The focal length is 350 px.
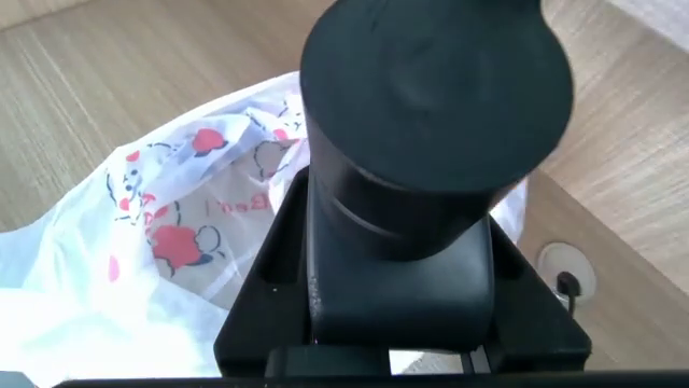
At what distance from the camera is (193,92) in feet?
1.167

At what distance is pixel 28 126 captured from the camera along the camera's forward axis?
323 millimetres

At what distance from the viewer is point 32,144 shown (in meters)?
0.316

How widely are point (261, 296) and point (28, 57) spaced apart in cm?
44.2

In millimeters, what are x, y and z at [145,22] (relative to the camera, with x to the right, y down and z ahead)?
(-219, -188, 392)

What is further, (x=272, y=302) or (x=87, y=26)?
(x=87, y=26)

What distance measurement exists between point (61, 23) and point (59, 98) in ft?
0.349

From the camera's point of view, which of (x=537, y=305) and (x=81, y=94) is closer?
(x=537, y=305)

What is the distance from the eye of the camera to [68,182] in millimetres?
303

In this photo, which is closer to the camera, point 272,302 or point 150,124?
point 272,302

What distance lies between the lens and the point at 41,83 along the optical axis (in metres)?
0.345

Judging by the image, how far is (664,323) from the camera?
0.291 metres

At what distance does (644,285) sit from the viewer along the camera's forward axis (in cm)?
30.4

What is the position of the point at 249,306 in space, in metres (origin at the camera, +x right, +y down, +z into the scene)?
(-0.020, 0.025, 0.076)

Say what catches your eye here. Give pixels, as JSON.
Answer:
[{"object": "bag", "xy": [162, 248]}]

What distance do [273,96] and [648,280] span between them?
1.180 ft

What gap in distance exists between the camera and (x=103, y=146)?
0.321 m
